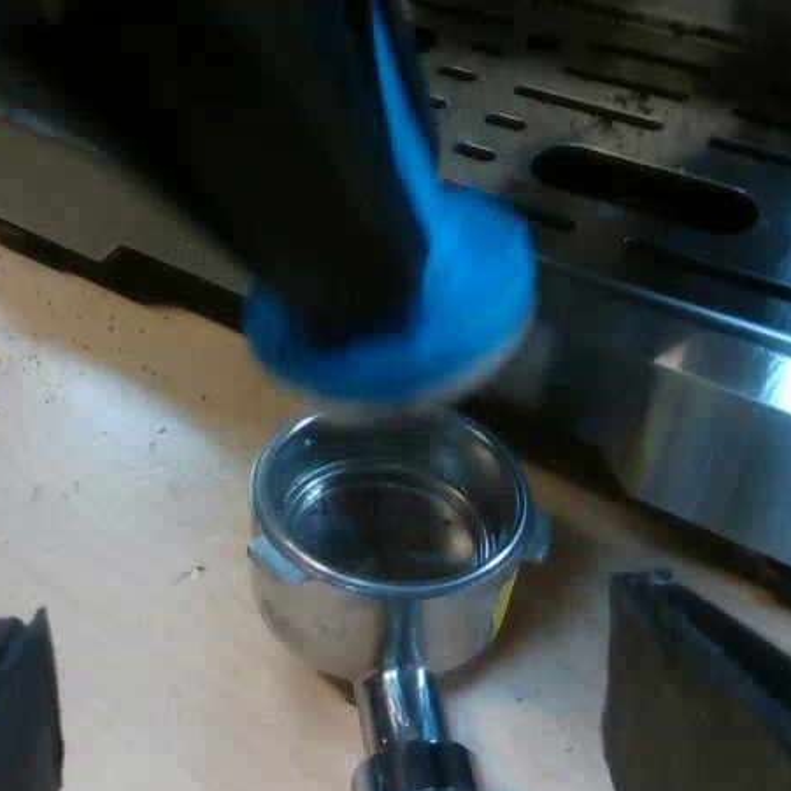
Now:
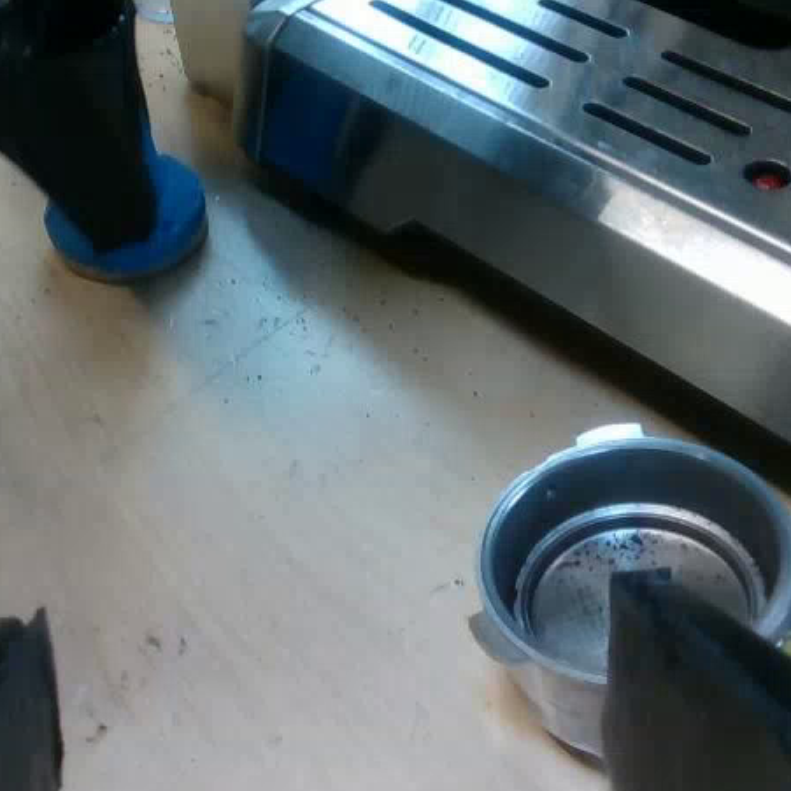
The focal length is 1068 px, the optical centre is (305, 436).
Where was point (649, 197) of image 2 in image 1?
hidden
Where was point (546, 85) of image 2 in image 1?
hidden
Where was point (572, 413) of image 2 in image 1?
[292, 401]
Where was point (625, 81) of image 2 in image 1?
hidden
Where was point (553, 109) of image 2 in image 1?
hidden
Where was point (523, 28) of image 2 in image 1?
hidden
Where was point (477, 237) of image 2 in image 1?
[180, 253]
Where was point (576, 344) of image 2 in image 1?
hidden
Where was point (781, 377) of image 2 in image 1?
hidden
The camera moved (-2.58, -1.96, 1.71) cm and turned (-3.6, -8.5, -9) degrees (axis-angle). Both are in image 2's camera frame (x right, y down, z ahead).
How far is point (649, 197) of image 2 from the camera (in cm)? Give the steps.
In image 1: hidden, so can't triangulate
Depth by eye: about 24.6 cm
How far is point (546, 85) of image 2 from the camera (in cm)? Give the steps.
In image 1: hidden, so can't triangulate
Depth by eye: about 27.7 cm
